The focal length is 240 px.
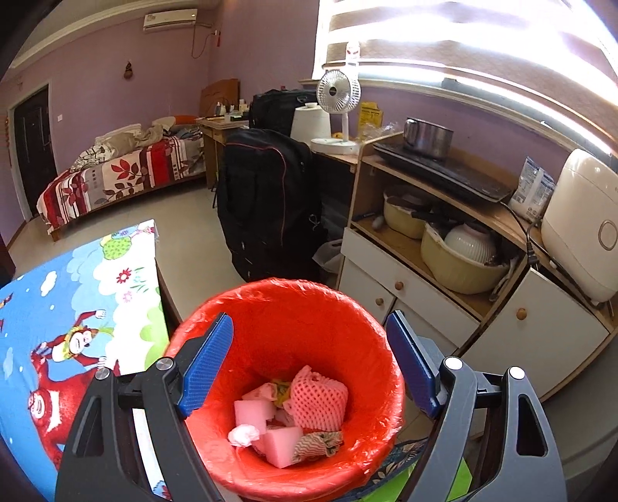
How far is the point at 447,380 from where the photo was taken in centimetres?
6.6

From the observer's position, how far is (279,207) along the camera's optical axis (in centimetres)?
81.1

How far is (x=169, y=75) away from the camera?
7.155ft

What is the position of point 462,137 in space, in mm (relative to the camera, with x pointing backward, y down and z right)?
(-585, -381, 488)

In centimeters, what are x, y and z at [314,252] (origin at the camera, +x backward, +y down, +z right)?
(-96.2, -1.0, 1.4)

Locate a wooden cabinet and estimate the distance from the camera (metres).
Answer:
(432, 301), 0.532 metres

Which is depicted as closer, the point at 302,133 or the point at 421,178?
the point at 421,178

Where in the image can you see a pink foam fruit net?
(318, 398)

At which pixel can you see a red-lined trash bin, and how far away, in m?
[294,309], 0.317 m

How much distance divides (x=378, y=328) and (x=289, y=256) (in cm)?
67.0

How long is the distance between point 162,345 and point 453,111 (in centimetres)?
94.3

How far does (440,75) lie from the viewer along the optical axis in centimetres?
58.4

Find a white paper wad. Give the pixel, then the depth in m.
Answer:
(244, 434), 0.270 m

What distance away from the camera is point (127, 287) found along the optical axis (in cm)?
32.4

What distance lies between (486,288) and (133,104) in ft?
13.056

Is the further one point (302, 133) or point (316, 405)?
point (302, 133)

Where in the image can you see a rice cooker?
(586, 228)

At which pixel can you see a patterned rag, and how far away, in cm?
[318,443], 26.9 cm

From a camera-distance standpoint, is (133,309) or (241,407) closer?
(133,309)

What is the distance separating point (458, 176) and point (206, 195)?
6.857 feet

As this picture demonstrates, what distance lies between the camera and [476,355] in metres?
0.418

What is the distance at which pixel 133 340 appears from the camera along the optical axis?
24.9cm

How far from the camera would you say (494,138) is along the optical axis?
0.495 meters
